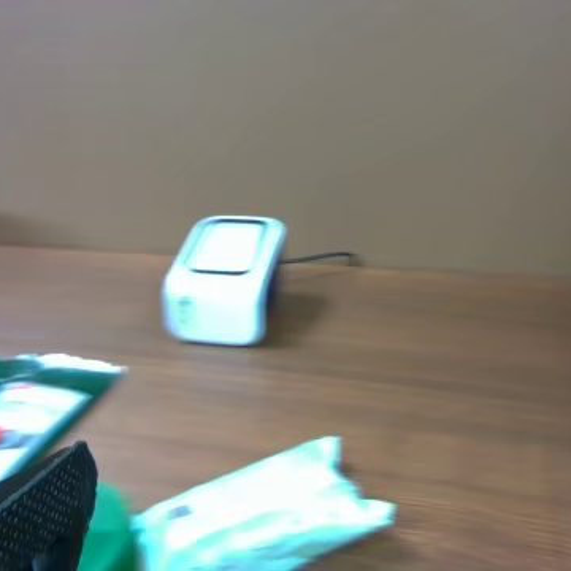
If a horizontal line sweeps up the photo from its bottom edge, which would it touch first, the white barcode scanner or the wipes packet at pixel 279,513?
A: the wipes packet B: the white barcode scanner
A

If you index the photo as a matrix with rows counted from the top, does the wipes packet at pixel 279,513 sit in a later row than the white barcode scanner?
A: yes B: no
A

Camera's-eye view: which sideways move, right or left, would risk hitting the white barcode scanner?
A: right B: left
B

